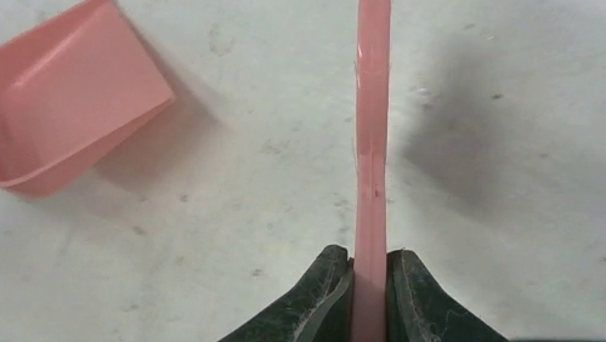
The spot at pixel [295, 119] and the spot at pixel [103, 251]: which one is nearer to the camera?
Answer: The spot at pixel [295, 119].
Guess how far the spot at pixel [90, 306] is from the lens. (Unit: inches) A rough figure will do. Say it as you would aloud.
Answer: Sixteen inches.
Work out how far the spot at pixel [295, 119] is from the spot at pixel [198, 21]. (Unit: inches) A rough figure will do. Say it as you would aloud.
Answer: Four inches.
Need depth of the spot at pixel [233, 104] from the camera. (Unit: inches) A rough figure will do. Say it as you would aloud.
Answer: Fifteen inches.
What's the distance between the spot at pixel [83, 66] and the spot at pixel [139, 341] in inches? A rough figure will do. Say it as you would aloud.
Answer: Eight inches.
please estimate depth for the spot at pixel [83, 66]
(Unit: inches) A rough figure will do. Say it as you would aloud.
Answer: Sixteen inches.
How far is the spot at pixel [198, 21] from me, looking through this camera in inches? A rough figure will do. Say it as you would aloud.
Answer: Fifteen inches.
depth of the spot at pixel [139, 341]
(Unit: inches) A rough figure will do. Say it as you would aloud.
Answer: Fifteen inches.
